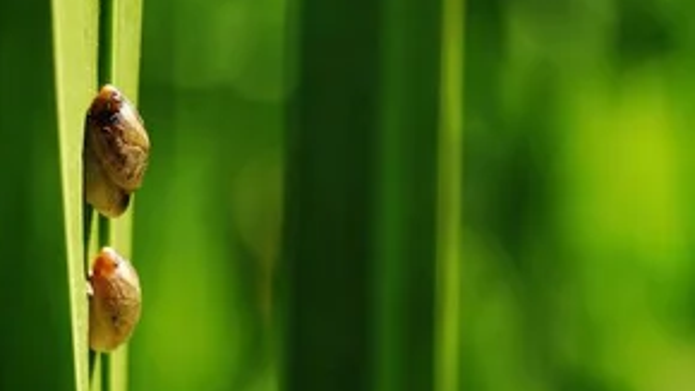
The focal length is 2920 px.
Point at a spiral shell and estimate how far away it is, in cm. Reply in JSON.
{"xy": [113, 152], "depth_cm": 22.4}
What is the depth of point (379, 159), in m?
0.286
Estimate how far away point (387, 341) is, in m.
0.290
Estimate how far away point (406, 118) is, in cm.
28.3
